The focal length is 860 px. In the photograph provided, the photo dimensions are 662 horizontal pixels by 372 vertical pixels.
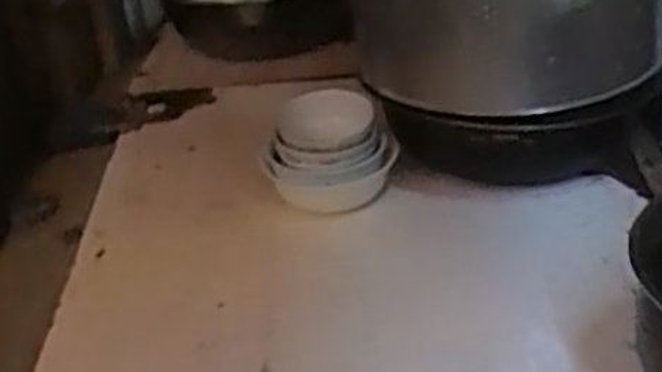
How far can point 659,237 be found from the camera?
2.218 feet

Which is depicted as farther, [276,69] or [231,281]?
[276,69]

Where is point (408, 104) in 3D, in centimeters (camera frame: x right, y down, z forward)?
(8.8, -9.2, 97.1)

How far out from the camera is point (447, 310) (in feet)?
2.827

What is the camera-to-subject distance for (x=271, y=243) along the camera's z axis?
1026mm

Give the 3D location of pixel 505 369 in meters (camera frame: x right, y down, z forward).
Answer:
(0.157, 0.164, 0.774)

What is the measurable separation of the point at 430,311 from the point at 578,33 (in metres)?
0.336

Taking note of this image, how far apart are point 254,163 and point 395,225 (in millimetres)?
210

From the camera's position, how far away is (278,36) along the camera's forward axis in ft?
4.823

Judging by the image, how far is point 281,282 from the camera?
3.067 feet

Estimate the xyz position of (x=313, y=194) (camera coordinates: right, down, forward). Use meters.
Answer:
(-0.019, 0.009, 1.031)

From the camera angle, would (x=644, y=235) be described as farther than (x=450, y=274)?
No

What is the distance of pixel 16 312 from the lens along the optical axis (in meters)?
2.255

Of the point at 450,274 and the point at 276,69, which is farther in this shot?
the point at 276,69

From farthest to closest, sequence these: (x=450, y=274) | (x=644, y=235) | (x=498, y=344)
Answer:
(x=450, y=274) > (x=498, y=344) > (x=644, y=235)

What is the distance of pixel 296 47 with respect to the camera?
1478mm

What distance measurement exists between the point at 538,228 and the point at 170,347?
1.288 ft

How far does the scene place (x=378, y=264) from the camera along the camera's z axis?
0.939m

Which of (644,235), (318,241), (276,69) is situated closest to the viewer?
(644,235)

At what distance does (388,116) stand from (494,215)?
0.167 m

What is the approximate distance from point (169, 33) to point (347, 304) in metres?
0.852

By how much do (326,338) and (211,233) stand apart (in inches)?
10.64

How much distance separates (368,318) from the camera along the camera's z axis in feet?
2.843
